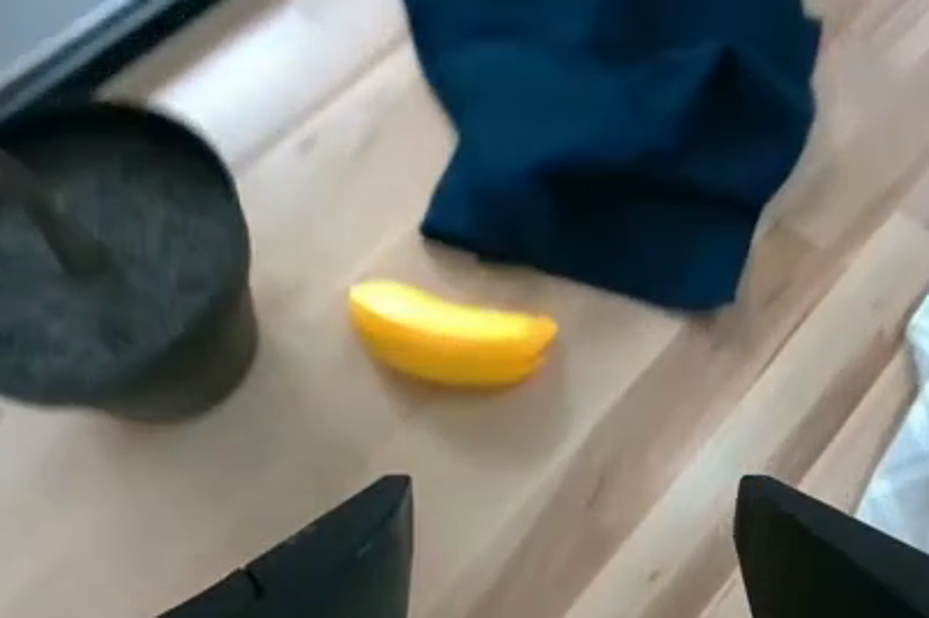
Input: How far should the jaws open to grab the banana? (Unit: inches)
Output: It's about 1.4 inches across.
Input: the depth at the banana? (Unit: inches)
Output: Somewhere near 12.7 inches.
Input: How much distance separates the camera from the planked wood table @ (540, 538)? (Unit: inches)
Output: Roughly 13.1 inches.
